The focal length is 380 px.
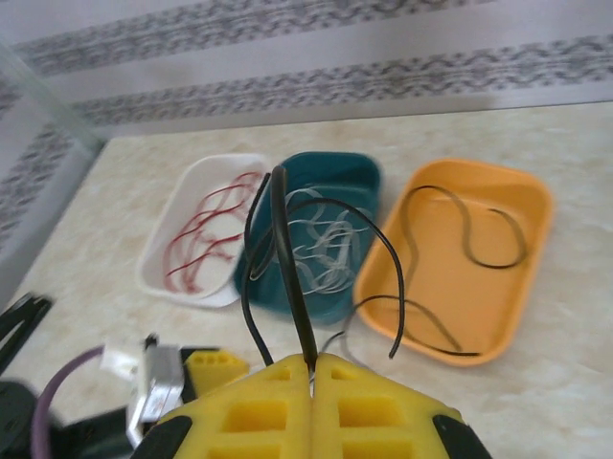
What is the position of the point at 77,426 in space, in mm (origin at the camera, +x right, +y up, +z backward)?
(-190, -159, -308)

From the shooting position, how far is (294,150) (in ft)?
2.19

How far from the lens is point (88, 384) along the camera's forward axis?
536 millimetres

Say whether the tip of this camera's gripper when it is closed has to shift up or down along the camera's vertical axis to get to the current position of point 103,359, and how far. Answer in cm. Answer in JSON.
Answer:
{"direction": "down", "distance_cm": 6.0}

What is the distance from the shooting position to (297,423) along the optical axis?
62mm

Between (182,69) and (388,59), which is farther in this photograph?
(182,69)

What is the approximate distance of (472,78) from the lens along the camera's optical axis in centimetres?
55.1

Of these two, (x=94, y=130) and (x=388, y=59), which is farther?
(x=94, y=130)

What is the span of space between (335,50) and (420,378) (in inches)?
18.36

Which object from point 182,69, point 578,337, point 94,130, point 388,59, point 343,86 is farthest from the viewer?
point 94,130

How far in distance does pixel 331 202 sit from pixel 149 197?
0.37 m

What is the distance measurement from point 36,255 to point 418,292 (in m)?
0.76

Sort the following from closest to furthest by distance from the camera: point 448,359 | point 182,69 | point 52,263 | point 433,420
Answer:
point 433,420
point 448,359
point 182,69
point 52,263

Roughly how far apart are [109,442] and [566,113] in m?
0.68

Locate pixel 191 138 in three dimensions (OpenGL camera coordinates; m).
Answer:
(-0.238, 0.196, -0.773)

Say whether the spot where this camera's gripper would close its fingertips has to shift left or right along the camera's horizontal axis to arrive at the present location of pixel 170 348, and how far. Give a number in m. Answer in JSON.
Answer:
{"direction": "left", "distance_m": 0.109}

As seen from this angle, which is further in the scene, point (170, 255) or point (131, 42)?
point (131, 42)

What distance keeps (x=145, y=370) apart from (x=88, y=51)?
2.061 feet

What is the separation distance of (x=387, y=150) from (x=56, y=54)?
622mm

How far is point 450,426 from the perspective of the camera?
61 millimetres

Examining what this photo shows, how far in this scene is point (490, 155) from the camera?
54.2 centimetres

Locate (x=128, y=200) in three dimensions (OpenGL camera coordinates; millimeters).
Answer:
(-345, 65, -728)

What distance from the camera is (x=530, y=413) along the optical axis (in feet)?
1.22

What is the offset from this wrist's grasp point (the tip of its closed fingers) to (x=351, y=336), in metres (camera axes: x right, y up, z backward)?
(0.055, -0.091, -0.371)

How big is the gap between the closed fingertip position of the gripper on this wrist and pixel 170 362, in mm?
231

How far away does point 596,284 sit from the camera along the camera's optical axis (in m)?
0.41

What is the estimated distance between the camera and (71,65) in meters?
0.70
